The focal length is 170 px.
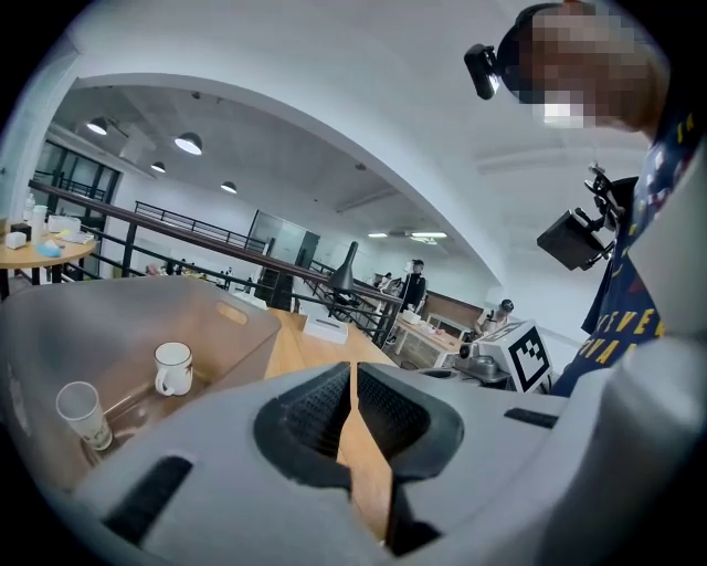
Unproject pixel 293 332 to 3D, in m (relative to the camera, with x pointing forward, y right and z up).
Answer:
(0.730, -0.274, -0.240)

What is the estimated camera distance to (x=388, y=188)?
3.79 meters

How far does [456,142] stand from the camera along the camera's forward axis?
5.603ft

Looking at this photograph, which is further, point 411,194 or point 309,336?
point 411,194

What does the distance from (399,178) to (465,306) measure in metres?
4.13

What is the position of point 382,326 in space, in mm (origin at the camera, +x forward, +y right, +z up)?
(1897, 357, -542)

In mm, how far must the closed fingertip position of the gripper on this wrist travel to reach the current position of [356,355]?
693

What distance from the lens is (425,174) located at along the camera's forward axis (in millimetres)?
1596

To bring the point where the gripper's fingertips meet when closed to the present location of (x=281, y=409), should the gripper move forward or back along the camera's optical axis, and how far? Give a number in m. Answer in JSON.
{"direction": "back", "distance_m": 0.055}

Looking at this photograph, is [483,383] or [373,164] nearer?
[483,383]

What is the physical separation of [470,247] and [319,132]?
8.373ft

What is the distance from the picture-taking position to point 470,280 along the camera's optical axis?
13.582 ft

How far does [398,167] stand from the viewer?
1.41 m

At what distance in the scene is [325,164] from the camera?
11.692ft

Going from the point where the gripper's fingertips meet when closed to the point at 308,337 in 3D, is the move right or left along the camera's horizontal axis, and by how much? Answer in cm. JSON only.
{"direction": "left", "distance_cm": 21.2}

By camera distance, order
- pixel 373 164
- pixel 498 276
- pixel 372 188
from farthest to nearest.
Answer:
pixel 372 188 > pixel 498 276 > pixel 373 164

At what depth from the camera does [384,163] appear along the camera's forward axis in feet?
4.35

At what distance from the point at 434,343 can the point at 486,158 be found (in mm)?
2723

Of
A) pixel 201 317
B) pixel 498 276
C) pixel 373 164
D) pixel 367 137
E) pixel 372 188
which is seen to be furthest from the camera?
pixel 372 188

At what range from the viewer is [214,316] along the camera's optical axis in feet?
0.93

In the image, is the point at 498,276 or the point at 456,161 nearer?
the point at 456,161

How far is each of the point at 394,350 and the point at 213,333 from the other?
9.957 feet

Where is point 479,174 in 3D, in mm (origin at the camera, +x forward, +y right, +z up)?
(2041, 2079, 1738)

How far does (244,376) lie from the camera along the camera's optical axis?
0.17 m

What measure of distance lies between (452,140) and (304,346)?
114.08 inches

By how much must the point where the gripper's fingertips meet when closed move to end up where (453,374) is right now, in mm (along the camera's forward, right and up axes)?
(66, 120, -65)

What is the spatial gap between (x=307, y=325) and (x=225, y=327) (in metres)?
0.50
